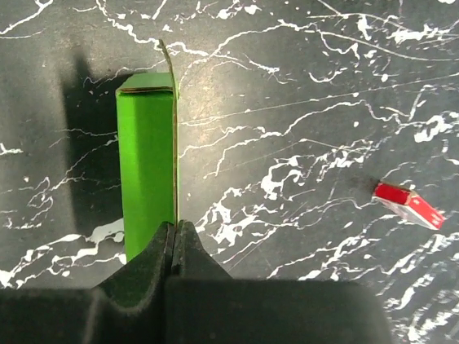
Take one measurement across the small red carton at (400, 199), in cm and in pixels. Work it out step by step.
Actual size ~ 7.8 cm
Endpoints: (379, 184), (439, 226)
Apparent size = sqrt((439 - 379)**2 + (226 - 184)**2) = 73 px
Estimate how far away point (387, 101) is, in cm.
32.8
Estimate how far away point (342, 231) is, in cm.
35.6
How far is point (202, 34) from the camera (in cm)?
23.5
